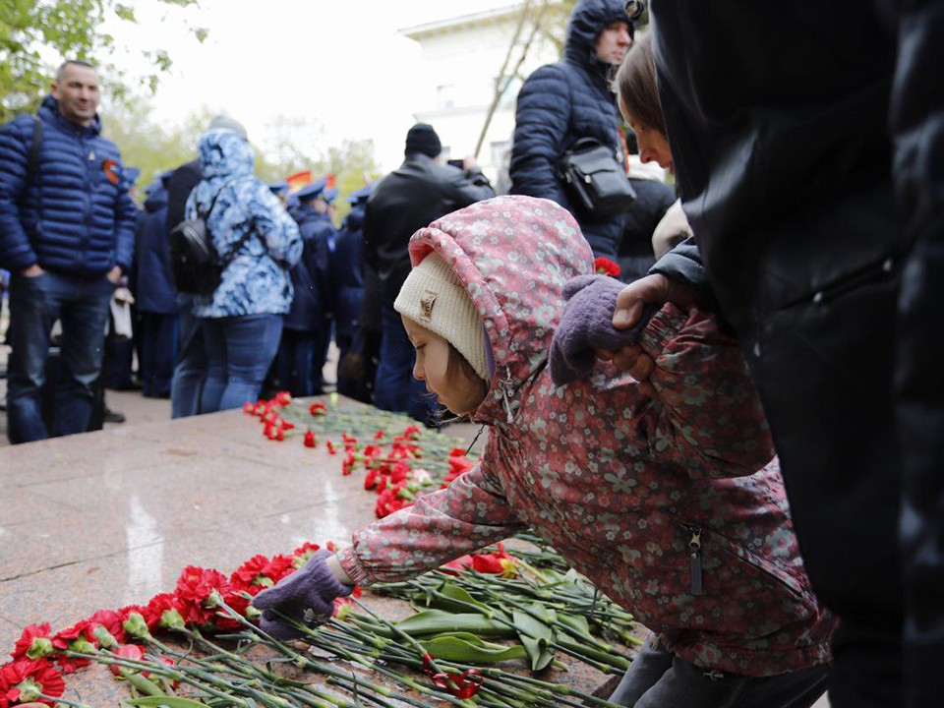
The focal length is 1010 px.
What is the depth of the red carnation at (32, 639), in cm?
228.7
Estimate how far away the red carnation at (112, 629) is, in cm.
245.9
